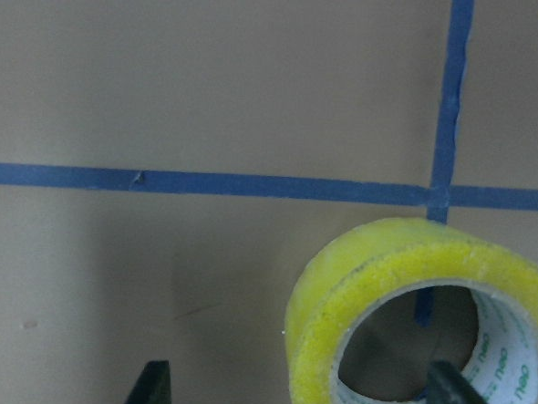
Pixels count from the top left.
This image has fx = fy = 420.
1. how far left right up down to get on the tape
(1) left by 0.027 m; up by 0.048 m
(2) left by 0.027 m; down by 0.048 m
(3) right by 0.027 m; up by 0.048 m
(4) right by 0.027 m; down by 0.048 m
3
